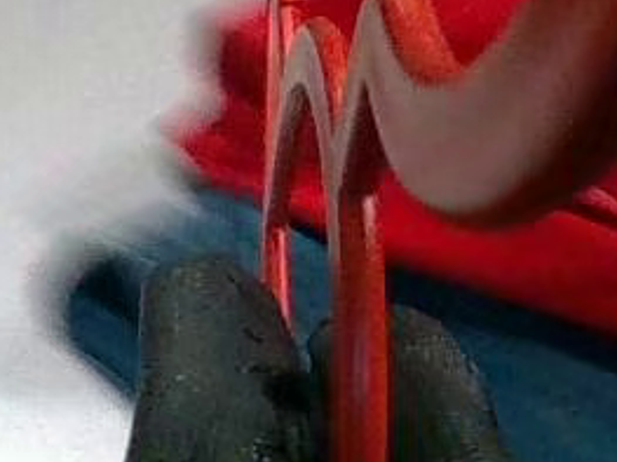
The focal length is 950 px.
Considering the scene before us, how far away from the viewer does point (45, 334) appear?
0.320 m

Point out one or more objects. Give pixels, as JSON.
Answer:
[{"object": "hanger", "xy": [357, 287]}]

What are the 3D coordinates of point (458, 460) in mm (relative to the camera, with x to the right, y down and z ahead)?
(10, 16, 67)

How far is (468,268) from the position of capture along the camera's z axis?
0.904 ft

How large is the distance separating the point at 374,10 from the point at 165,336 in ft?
0.099

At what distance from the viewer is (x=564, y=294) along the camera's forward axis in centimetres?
25.7

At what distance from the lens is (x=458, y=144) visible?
62 millimetres

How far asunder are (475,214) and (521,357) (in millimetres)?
216

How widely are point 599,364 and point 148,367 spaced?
207mm

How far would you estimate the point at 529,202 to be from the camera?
59mm

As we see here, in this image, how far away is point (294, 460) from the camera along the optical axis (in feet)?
0.212

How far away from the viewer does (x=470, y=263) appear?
27.5cm

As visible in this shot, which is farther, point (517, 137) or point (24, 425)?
point (24, 425)

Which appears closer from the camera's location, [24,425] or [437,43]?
[437,43]

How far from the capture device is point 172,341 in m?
0.075

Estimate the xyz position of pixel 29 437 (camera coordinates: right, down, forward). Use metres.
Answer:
(-0.083, 0.061, 0.277)
